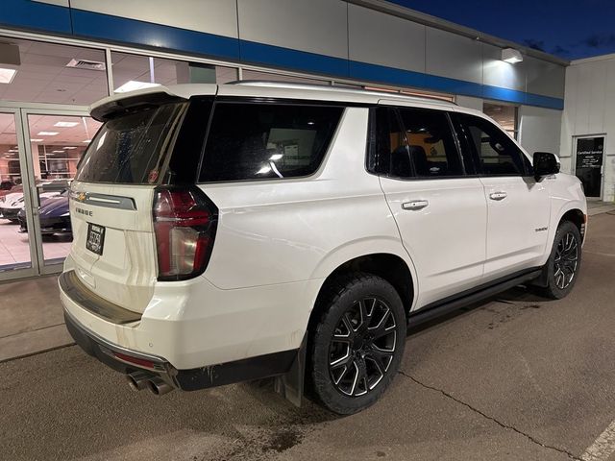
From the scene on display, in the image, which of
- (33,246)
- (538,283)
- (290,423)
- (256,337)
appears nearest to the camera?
(256,337)

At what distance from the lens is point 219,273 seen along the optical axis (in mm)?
2146

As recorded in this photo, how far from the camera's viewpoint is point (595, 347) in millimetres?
3732

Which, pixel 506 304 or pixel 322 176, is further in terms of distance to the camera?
pixel 506 304

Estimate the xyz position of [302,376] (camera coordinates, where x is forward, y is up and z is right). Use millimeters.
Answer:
(2508, -803, -29)

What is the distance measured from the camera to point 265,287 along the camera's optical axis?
2.28m

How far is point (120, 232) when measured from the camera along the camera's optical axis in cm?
232

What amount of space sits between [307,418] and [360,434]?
367 millimetres

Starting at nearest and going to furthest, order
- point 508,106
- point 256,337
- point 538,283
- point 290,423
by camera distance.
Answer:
point 256,337
point 290,423
point 538,283
point 508,106

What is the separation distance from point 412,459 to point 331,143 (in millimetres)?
1806

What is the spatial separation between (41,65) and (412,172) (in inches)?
253

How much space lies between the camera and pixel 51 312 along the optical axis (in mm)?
4957

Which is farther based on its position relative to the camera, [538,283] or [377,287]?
[538,283]

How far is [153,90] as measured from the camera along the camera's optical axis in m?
2.34

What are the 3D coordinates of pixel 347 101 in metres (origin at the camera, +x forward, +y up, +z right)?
(2.84, 0.81, 0.25)

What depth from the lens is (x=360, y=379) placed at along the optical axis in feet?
9.40

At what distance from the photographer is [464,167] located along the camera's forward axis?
3.57 meters

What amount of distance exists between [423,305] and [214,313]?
68.7 inches

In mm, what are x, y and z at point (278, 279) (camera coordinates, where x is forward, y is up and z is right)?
(2318, -248, -150)

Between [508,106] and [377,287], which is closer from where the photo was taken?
[377,287]

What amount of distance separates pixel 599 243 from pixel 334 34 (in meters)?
6.47

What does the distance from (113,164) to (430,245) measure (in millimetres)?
2109

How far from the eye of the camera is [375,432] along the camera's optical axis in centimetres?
266
